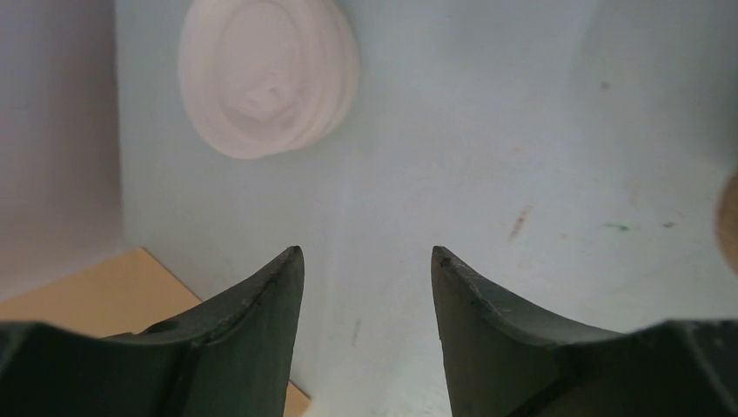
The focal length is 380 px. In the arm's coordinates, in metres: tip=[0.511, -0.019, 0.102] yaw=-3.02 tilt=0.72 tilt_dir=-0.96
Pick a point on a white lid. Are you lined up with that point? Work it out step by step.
White lid: at (270, 56)
Where the gripper would land if lowered vertically: (420, 206)
Gap right in the image ≈ -0.072 m
Gap up in the image ≈ 0.082 m
Image right, in the arm's axes = (cos(yaw), sin(yaw)) = (cos(-3.02), sin(-3.02)) = (-0.993, -0.121)
Image up, in the arm's axes = (-sin(yaw), cos(yaw)) = (0.121, -0.993)
Move = gap right × image right + gap up × image up = -0.072 × (-0.993, -0.121) + 0.082 × (0.121, -0.993) = (0.081, -0.073) m
Goal = tip + move = (0.511, -0.019) + (0.081, -0.073) = (0.592, -0.092) m
Distance to move = √(0.081² + (-0.073)²) = 0.109 m
Lined up (within 0.02 m)? 0.109 ≥ 0.02, so no
